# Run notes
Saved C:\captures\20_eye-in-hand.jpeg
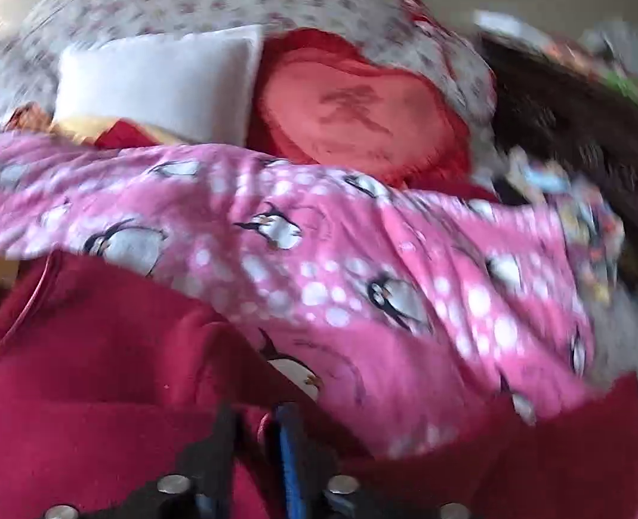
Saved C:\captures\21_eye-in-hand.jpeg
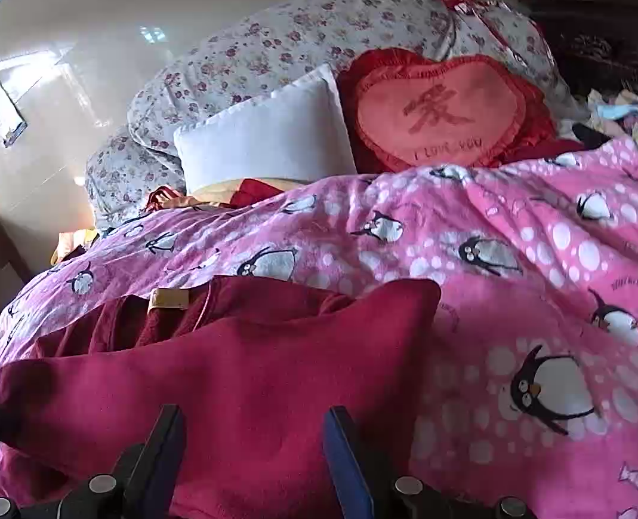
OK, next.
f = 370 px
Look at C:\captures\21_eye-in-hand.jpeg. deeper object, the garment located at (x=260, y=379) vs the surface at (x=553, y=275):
the surface at (x=553, y=275)
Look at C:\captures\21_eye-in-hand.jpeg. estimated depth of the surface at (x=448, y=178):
0.373 meters
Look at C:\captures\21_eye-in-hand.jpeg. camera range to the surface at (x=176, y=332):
0.258 meters
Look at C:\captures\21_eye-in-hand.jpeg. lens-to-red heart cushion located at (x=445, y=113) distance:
0.622 meters
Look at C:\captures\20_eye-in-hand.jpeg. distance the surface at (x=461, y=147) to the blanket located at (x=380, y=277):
0.505 meters
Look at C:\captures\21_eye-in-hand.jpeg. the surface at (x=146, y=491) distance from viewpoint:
0.064 meters
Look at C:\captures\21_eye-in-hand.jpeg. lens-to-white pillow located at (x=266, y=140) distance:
0.704 meters
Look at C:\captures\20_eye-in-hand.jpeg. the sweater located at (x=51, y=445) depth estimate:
0.092 meters
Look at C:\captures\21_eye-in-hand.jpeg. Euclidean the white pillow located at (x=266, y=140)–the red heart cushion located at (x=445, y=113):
0.352 meters
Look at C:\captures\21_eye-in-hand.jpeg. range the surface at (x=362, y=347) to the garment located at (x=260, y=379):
0.053 meters
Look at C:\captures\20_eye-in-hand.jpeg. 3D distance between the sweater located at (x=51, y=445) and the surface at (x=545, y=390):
0.298 meters
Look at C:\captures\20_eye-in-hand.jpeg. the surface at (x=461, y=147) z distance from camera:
0.645 meters
